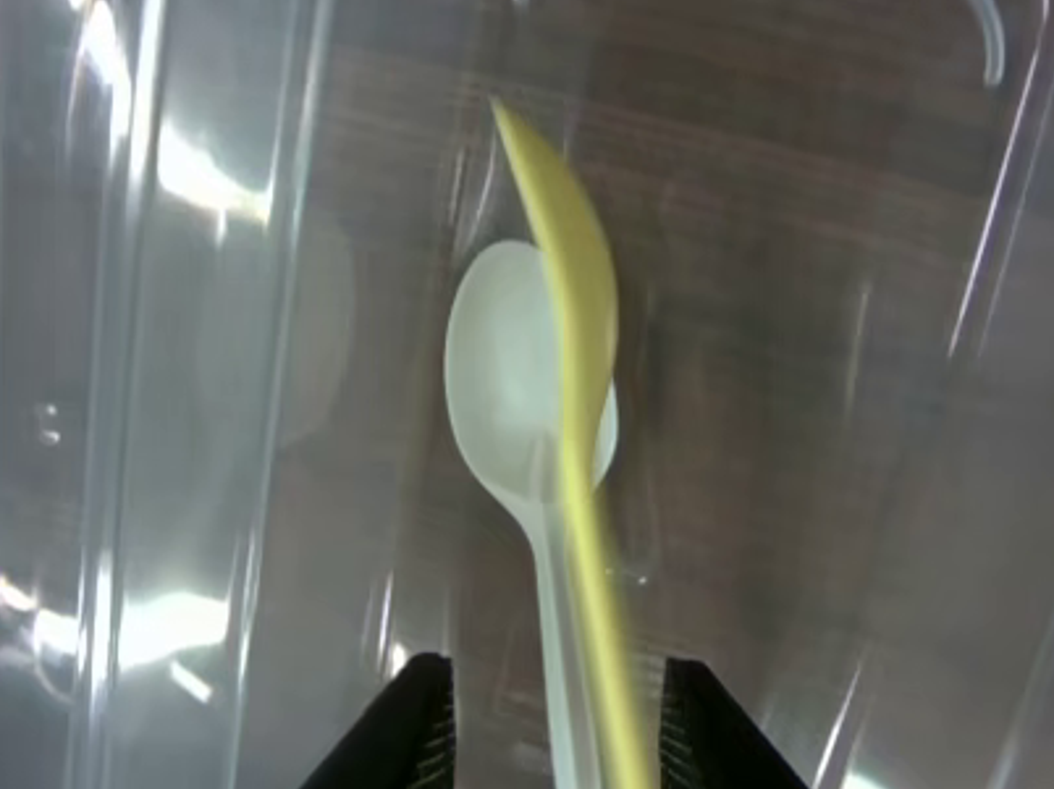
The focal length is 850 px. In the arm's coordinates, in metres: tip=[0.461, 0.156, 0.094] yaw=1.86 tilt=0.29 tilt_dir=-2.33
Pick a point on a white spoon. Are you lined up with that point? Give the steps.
White spoon: pixel (502, 339)
Where the gripper would land: (623, 458)
Offset right in the picture ≈ -0.025 m
Offset up in the picture ≈ 0.028 m
Picture right, in the arm's axes = (cos(yaw), sin(yaw)) = (cos(1.86), sin(1.86)) = (-0.285, 0.958)
Picture up, in the arm's axes = (-sin(yaw), cos(yaw)) = (-0.958, -0.285)
Move = offset right × picture right + offset up × picture up = -0.025 × (-0.285, 0.958) + 0.028 × (-0.958, -0.285) = (-0.020, -0.032) m
New position = tip + move = (0.461, 0.156) + (-0.020, -0.032) = (0.441, 0.124) m
Length of the move = √((-0.020)² + (-0.032)²) = 0.038 m
Lined up (within 0.02 m)? 0.038 ≥ 0.02, so no
